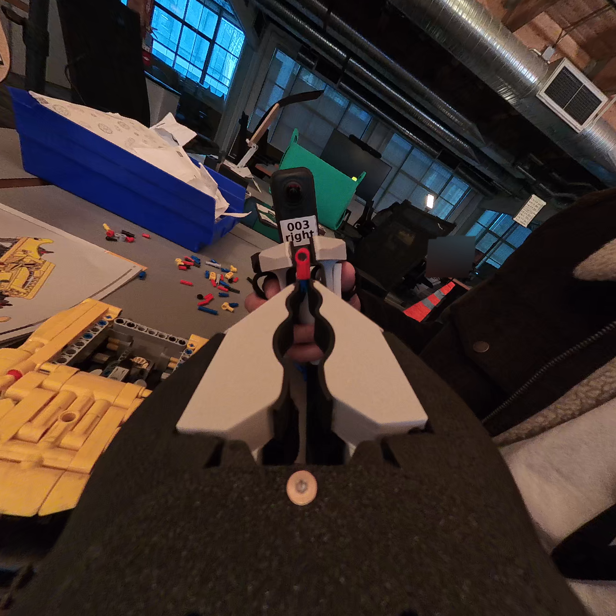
Operator: Verify: the spot at [140, 443] has smaller depth from the camera than the spot at [427, 335]. Write 1 for yes and 0 for no.
Robot: 1
Operator: nearer the camera? the spot at [160, 266] or the spot at [14, 72]
Robot: The spot at [160, 266].
Operator: Between the spot at [460, 30] and the spot at [4, 155], which is at greater depth?
Robot: The spot at [460, 30].
Operator: In this picture, how far from the camera is the spot at [397, 234]?
Robot: Around 138.6 centimetres.
Operator: what's the real distance the spot at [460, 30] to the spot at [4, 155]
Robot: Around 390.0 centimetres.
Operator: Taking depth into account, what's the distance between the spot at [14, 72] and the spot at [160, 266]?
Robot: Around 469.2 centimetres.
